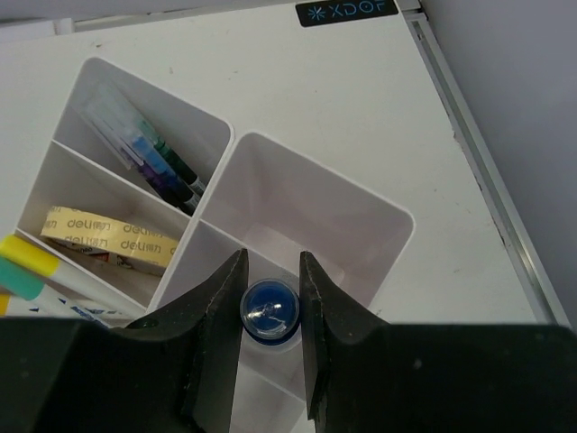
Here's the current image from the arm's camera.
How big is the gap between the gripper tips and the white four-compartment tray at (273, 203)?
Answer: 9.1 cm.
